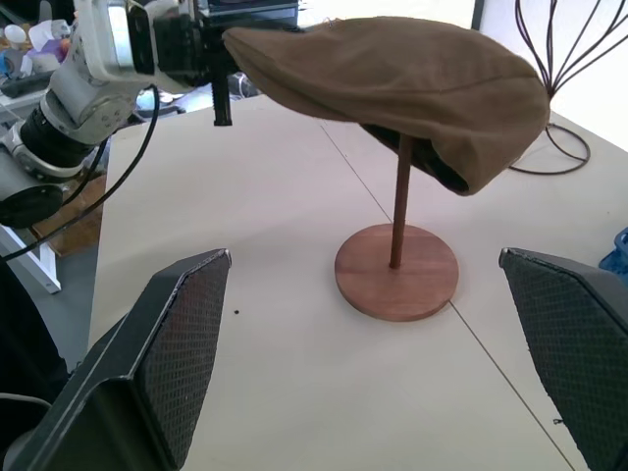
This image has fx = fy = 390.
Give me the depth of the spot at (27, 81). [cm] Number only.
106.0
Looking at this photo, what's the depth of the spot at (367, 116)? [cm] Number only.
28.4
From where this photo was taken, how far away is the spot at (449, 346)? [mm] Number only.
391
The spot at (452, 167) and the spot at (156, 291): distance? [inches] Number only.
10.1
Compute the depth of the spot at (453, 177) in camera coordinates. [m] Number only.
0.304
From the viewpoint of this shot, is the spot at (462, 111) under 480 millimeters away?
yes
